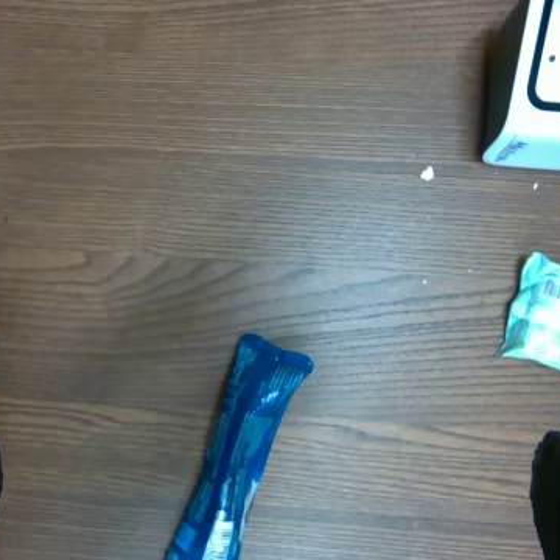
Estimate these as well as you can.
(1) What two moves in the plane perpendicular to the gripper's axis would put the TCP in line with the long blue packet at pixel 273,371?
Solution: Move 1.0 cm to the right and 15.2 cm down.
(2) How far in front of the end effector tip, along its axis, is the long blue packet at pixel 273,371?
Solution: Estimated 23.8 cm.
